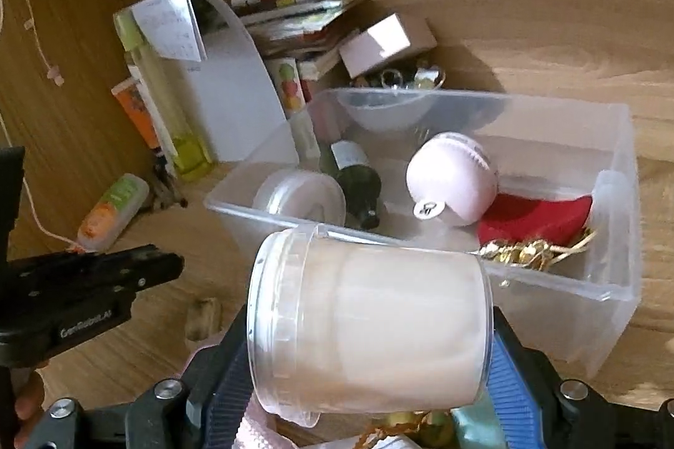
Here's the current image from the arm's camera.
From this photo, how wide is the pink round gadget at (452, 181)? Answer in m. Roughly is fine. 0.06
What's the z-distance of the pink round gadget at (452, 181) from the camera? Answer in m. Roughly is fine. 0.24
